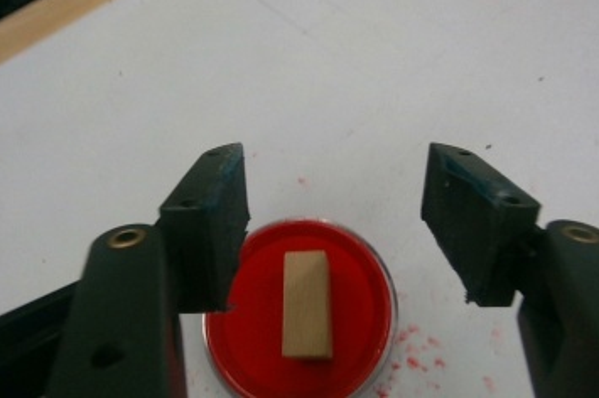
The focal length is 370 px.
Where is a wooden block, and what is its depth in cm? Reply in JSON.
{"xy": [306, 284], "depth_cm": 14.5}
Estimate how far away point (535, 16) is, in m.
0.219
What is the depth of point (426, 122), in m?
0.197
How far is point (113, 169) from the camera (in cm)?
21.3
